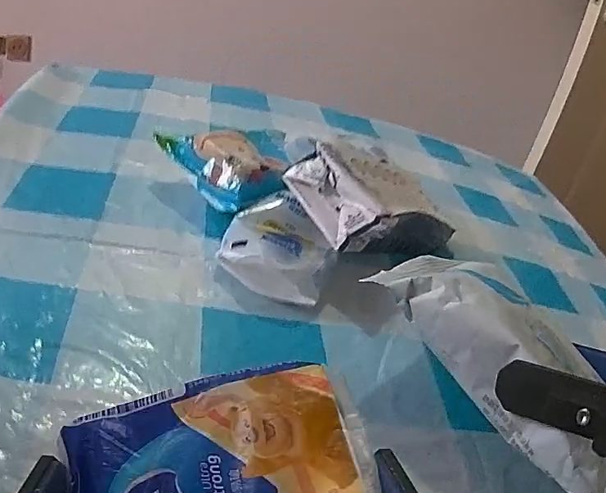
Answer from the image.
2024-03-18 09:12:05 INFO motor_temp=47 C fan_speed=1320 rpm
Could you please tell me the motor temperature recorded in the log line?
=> 47 C
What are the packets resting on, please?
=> A checked tablecloth
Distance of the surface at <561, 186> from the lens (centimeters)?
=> 119.5 centimeters
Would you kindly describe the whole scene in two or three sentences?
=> A table with a blue and white checked cover holds a handful of plastic packets and wrappers, with three of them grouped together near the middle. A blue and orange packet lies at the front, and a long white one is on the right beside a black gripper part. Behind the table there is a plain wall with a socket or switch at the upper left and a brown panel at the right.
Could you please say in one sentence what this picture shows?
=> Several crumpled packets and wrappers lie on a table with a checked cover, seen from a camera near a gripper.
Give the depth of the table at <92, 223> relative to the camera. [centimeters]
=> 24.7 centimeters
